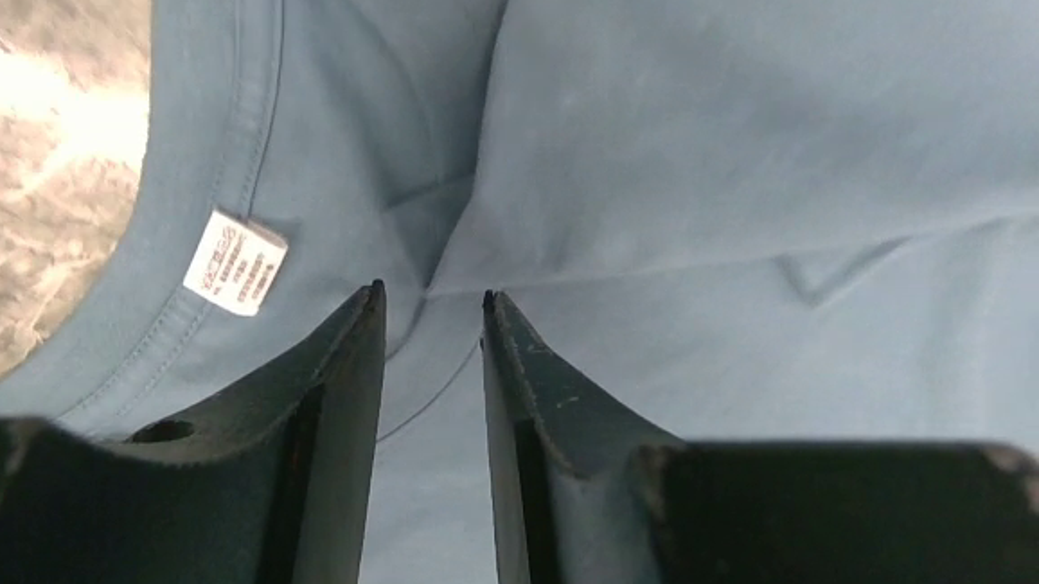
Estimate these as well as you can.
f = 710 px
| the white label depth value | 18.8 cm |
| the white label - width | 2.1 cm |
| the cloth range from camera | 19.3 cm |
